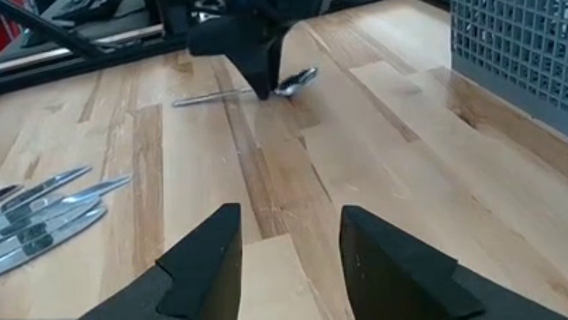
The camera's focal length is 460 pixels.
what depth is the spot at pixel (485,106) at 417 millimeters
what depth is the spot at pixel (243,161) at 401 millimeters
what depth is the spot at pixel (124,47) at 676 millimeters
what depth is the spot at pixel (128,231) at 344 millimeters
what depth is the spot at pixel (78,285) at 304 millimeters
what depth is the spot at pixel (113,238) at 338 millimeters
